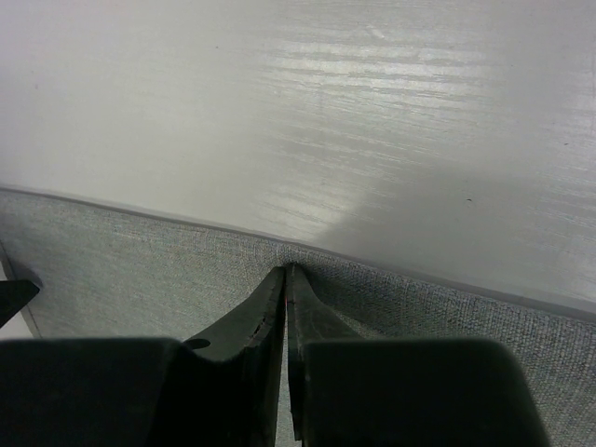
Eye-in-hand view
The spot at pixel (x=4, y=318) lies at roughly 24.5 centimetres from the camera.
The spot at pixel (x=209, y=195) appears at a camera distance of 15.8 centimetres.
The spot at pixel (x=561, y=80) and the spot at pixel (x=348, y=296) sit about 9.3 centimetres from each other.
